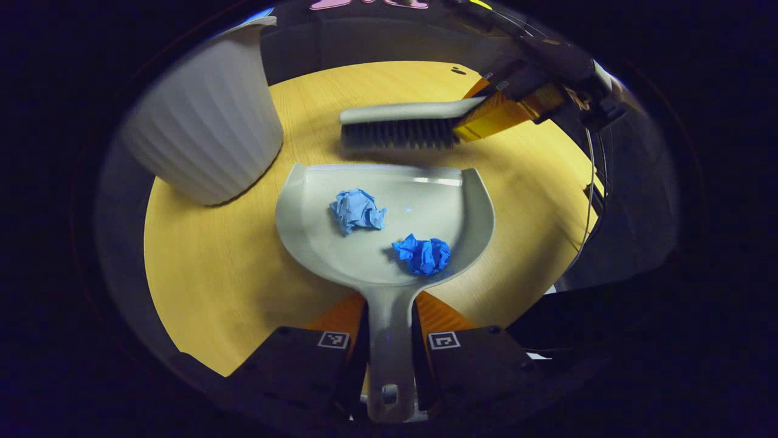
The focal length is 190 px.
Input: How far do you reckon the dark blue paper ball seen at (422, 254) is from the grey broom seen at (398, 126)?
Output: Roughly 0.127 m.
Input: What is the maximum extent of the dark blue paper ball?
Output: Roughly 0.042 m.
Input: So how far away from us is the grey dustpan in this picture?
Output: Roughly 0.174 m.
